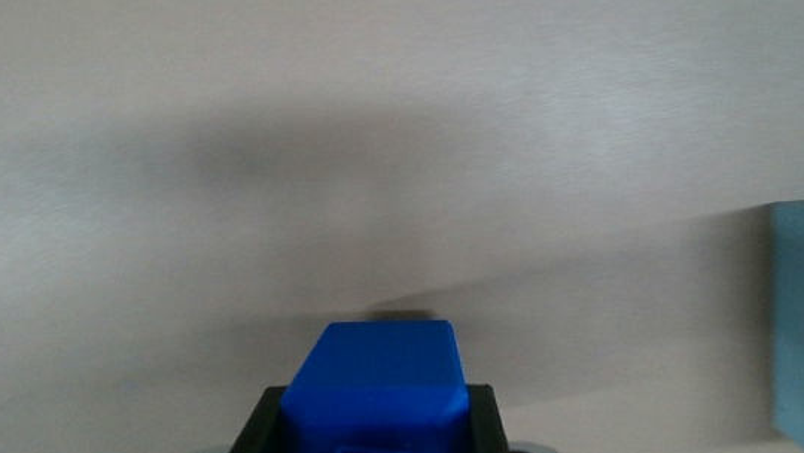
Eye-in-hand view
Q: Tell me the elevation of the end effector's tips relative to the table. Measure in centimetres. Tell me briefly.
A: The tips are 6.5 centimetres up.
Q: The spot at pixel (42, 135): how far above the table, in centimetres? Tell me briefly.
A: Its height is 0.0 centimetres.
